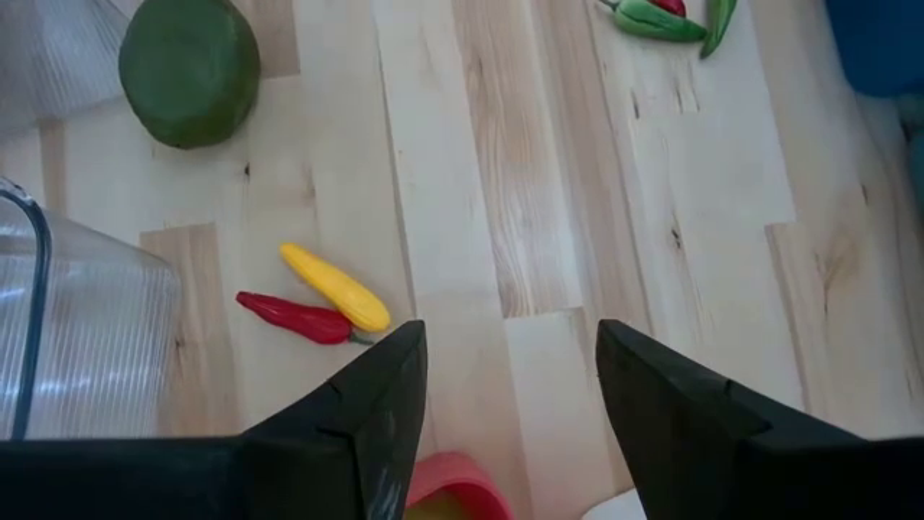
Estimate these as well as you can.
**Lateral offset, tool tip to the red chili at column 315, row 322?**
Left 8.7 centimeters.

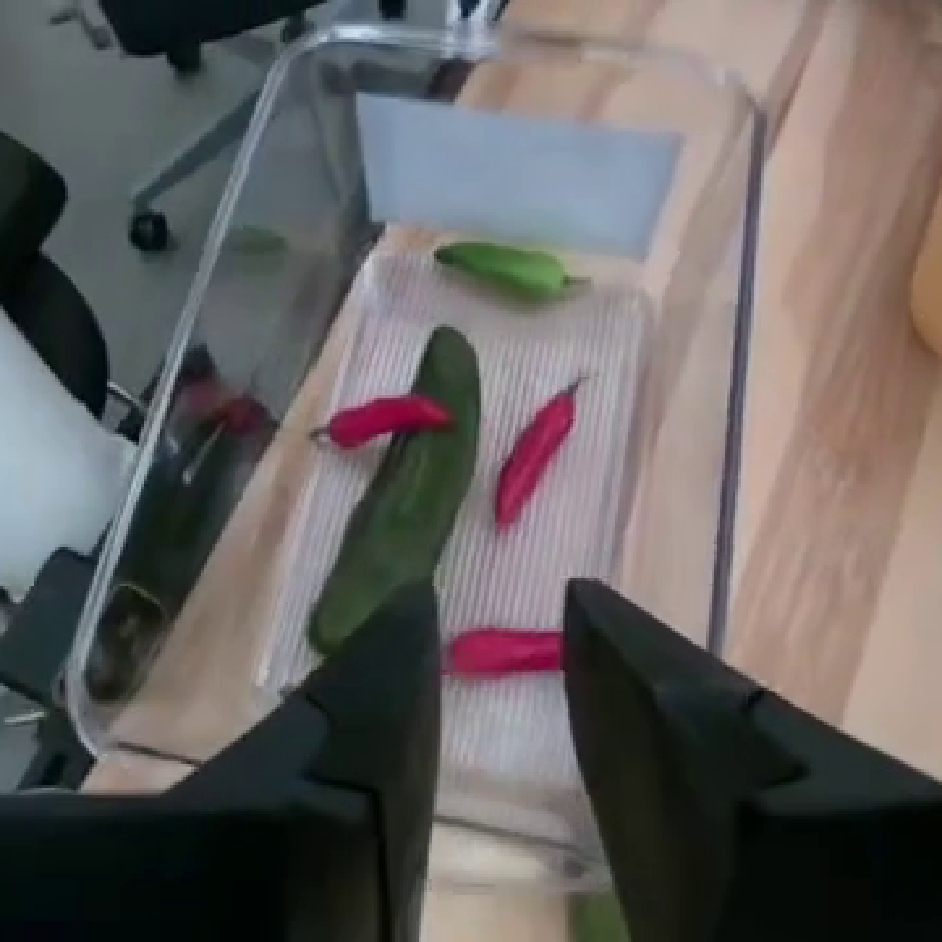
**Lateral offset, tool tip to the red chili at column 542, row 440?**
Right 3.3 centimeters.

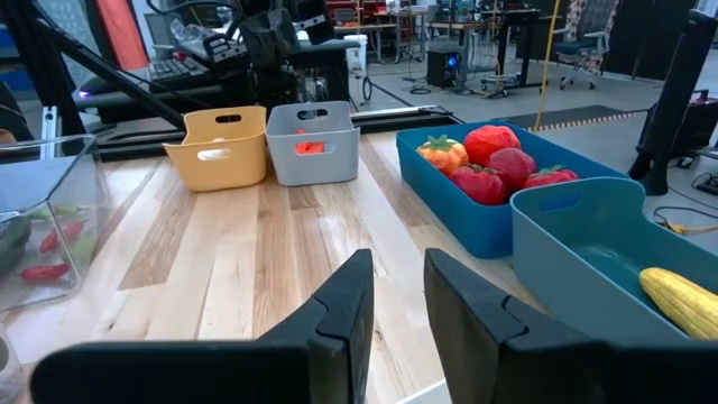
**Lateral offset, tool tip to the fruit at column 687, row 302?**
Right 23.1 centimeters.

